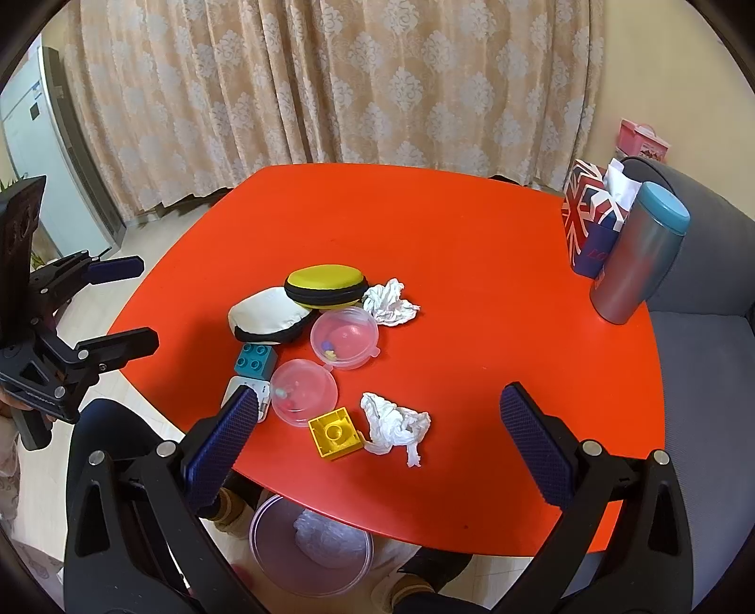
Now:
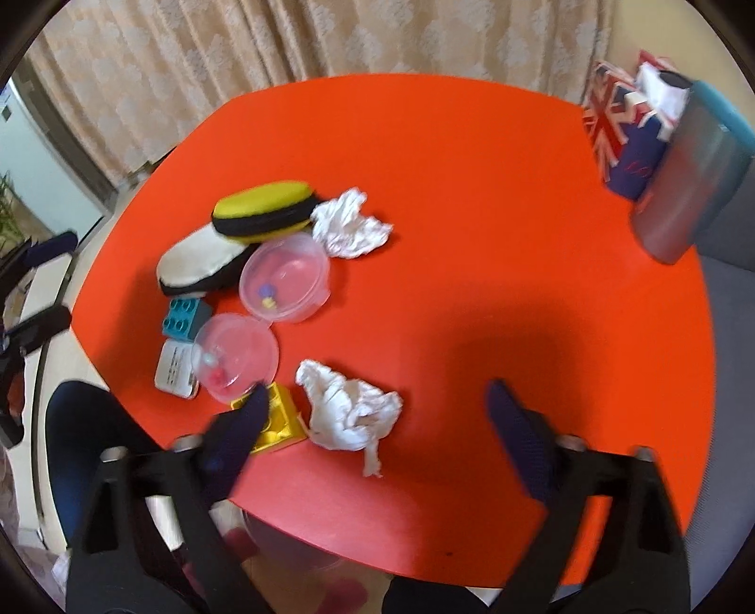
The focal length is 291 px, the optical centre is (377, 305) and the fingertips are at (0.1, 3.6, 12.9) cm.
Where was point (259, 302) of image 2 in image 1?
[323, 354]
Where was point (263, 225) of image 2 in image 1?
[332, 299]
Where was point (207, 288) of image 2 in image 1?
[280, 339]
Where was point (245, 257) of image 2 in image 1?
[311, 319]
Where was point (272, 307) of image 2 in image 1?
[334, 358]
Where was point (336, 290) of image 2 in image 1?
[381, 348]
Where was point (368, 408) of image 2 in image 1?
[414, 419]
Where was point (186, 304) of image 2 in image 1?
[260, 349]
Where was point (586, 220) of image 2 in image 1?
[556, 297]
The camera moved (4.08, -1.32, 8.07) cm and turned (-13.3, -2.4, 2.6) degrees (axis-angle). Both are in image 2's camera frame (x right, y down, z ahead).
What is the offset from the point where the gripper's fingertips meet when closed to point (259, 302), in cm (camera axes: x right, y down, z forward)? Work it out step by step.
Same point in image 1: (323, 354)
Lens distortion: too large to triangulate
Estimated depth ≈ 17.3 cm
Right of the camera ≈ -7.5 cm
Down from the camera ≈ -0.2 cm
Offset = (right, down, depth) - fingertips = (-7.5, -0.2, 17.3) - (0.1, 3.6, 12.9) = (-7.6, -3.8, 4.4) cm
If I closed now, would that point be between the fingertips? no
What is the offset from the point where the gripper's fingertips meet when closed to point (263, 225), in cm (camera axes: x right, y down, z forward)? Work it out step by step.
Same point in image 1: (332, 299)
Lens distortion: too large to triangulate
Estimated depth ≈ 16.8 cm
Right of the camera ≈ -7.2 cm
Down from the camera ≈ -5.1 cm
Offset = (right, down, depth) - fingertips = (-7.2, -5.1, 16.8) - (0.1, 3.6, 12.9) = (-7.3, -8.7, 3.9) cm
If I closed now, would that point be between the fingertips? no
